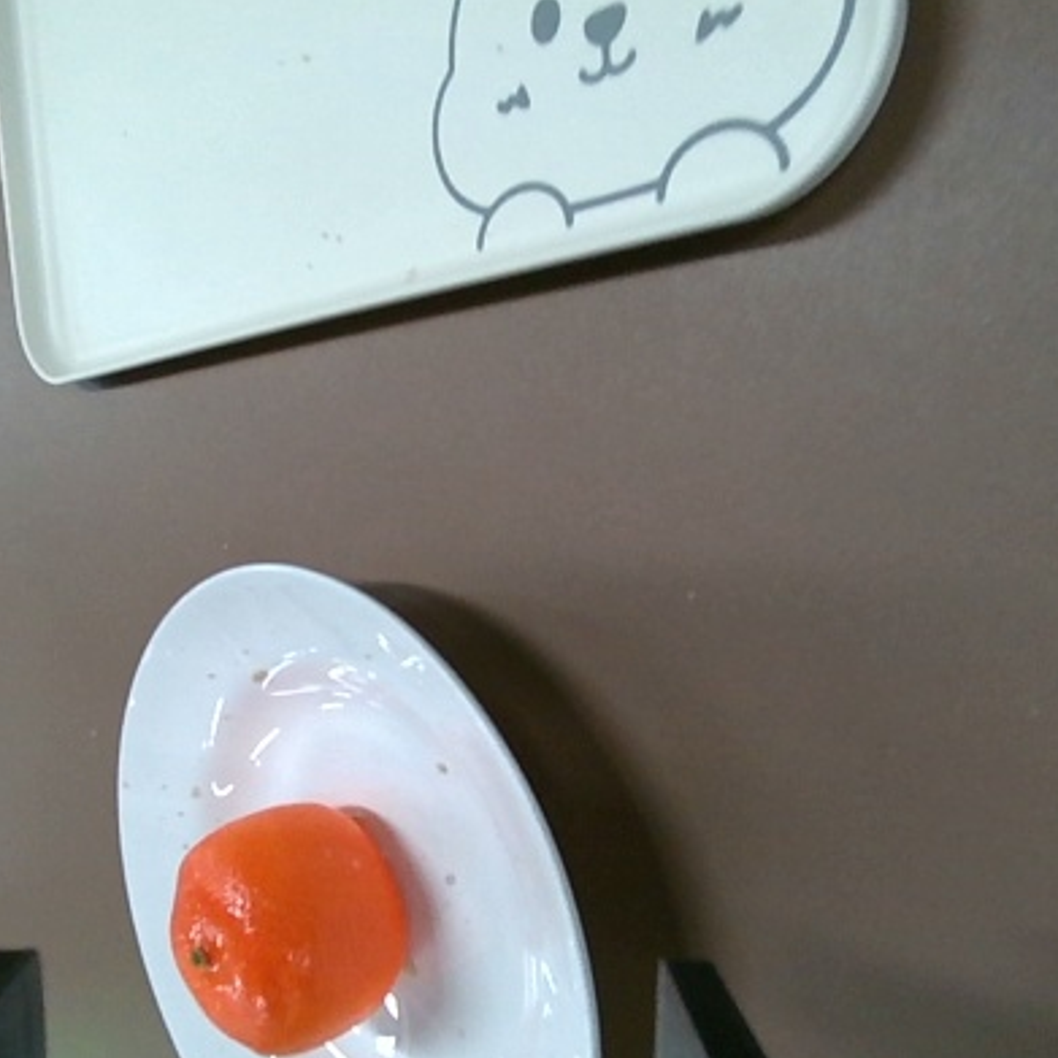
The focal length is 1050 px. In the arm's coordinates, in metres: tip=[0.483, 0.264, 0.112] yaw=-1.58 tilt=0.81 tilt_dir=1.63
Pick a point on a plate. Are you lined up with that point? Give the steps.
Plate: at (369, 677)
Spot straight below the gripper: (745, 792)
Offset right in the image ≈ -0.117 m
Offset up in the image ≈ 0.011 m
Image right, in the arm's axes = (cos(yaw), sin(yaw)) = (cos(-1.58), sin(-1.58)) = (-0.009, -1.000)
Image up, in the arm's axes = (-sin(yaw), cos(yaw)) = (1.000, -0.009)
Move = offset right × image right + offset up × image up = -0.117 × (-0.009, -1.000) + 0.011 × (1.000, -0.009) = (0.012, 0.117) m
New position = tip + move = (0.483, 0.264) + (0.012, 0.117) = (0.495, 0.381) m
Length of the move = √(0.012² + 0.117²) = 0.118 m
Lined up (within 0.02 m)? 0.118 ≥ 0.02, so no
